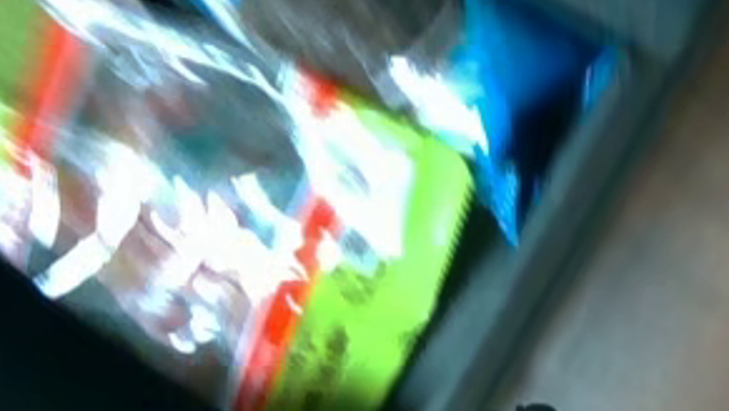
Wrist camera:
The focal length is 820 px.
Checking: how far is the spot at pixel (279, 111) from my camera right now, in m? 0.169m
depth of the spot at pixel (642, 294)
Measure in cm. 18.6cm
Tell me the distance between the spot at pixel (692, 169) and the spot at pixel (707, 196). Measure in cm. 0.7cm
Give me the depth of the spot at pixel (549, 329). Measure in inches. 7.9in
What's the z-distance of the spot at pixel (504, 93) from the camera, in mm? 137mm
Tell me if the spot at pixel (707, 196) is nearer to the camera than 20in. Yes
